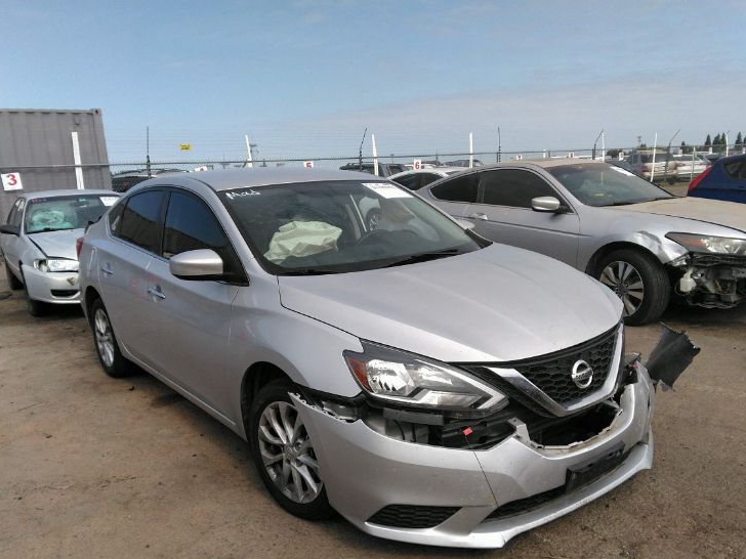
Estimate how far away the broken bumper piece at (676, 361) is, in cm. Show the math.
Opposite edges: (680, 330), (655, 386)
Real size: about 33.6 cm
Size in pixels = sqrt((680 - 655)^2 + (386 - 330)^2) = 61 px
Focal length: about 640 px
Depth = focal length * real size / size in pixels = 640 * 33.6 / 61 = 352.5 cm
